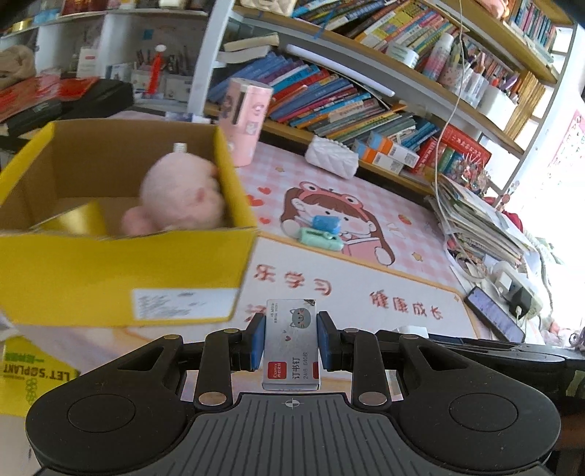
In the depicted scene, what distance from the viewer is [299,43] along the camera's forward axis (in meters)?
0.59

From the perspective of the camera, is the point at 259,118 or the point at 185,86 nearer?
the point at 259,118

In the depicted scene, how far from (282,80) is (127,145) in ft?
1.63

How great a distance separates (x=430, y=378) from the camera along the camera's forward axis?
0.212 ft

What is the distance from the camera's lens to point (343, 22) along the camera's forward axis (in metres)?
0.50

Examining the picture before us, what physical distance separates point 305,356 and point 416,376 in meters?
0.06

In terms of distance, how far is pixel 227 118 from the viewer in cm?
43.6

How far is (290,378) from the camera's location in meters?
0.12

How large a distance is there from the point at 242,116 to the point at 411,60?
1.438 feet

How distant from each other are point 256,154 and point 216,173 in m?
0.33

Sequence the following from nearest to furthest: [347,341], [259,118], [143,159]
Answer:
1. [347,341]
2. [143,159]
3. [259,118]

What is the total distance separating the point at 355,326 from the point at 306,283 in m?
0.08

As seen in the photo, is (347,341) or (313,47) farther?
(313,47)

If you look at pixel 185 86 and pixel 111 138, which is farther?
pixel 185 86

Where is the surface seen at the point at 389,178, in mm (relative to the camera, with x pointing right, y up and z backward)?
(264, 205, -703)

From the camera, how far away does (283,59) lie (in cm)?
58.5

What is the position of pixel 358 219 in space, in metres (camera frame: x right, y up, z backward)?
(0.122, 0.063, -0.510)

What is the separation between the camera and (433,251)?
53.3cm

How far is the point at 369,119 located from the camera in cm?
66.4

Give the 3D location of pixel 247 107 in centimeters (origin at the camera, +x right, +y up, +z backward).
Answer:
(-8.1, 25.1, -41.9)

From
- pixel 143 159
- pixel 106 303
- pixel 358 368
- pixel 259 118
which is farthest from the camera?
pixel 259 118

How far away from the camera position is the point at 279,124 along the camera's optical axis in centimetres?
68.9

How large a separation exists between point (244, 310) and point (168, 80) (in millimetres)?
801
